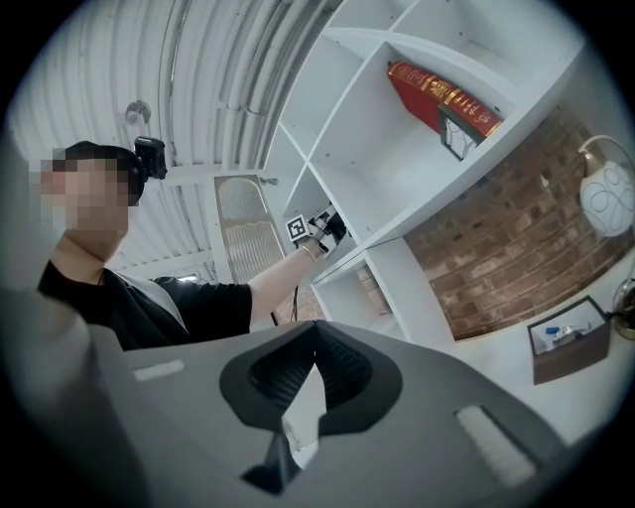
the spot at column 357, row 150 observed depth = 45.6 cm.
depth at the spot at column 354, row 169 = 54.1 cm.
3D dist the spot at column 240, row 216 to the spot at column 319, row 150 = 39.0 cm.
direct distance the spot at column 354, row 169–the spot at column 357, row 150 = 8.9 cm.
lens-to-spot at column 279, row 289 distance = 38.8 cm.
the spot at column 302, row 196 camera depth = 58.1 cm.
the spot at column 240, row 216 distance from viewpoint = 55.8 cm.
